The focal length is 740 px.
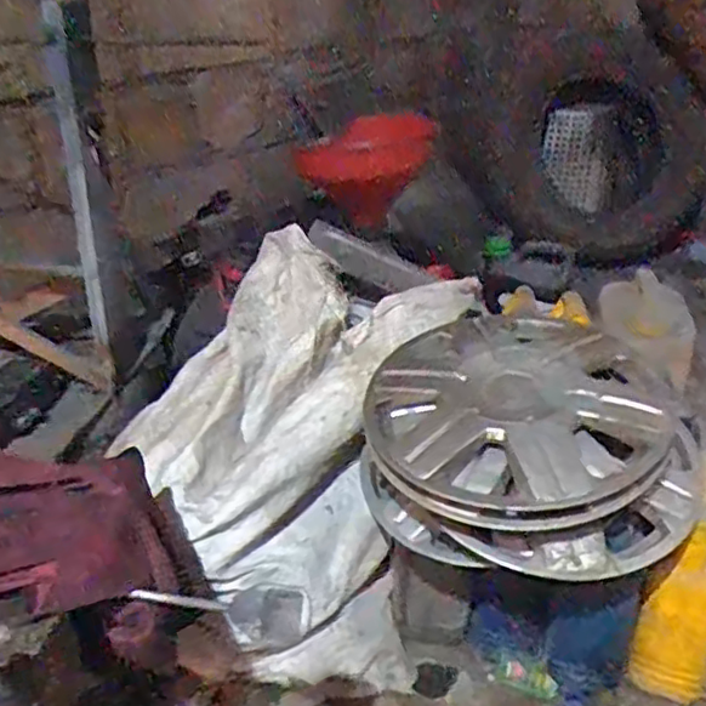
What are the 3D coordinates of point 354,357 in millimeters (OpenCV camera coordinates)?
(2, 6, 996)

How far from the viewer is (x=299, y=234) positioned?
1.041m

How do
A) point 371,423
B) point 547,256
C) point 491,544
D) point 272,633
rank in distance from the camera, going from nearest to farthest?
1. point 272,633
2. point 491,544
3. point 371,423
4. point 547,256

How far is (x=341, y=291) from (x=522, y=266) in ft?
1.976

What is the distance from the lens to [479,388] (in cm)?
85.7

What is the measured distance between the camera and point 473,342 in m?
0.928

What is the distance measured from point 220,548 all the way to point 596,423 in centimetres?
44.5

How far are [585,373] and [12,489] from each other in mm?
605

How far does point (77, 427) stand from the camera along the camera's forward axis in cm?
100.9

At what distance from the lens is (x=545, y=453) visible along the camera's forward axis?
79.6cm

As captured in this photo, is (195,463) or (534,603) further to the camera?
(534,603)

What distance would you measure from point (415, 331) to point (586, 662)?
19.10 inches

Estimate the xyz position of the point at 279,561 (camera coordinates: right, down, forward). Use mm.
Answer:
(-90, 255, 905)

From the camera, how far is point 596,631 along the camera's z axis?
0.964m

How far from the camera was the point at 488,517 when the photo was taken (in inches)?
29.89

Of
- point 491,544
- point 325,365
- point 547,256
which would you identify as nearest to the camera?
point 491,544

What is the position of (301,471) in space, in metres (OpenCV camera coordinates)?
(-0.062, 0.143, 0.895)

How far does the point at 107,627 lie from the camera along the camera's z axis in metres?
0.638

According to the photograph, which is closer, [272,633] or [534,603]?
[272,633]

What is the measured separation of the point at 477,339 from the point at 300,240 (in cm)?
29.8

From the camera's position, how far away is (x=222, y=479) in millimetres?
886

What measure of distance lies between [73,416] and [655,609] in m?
0.793

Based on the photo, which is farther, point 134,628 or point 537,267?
point 537,267
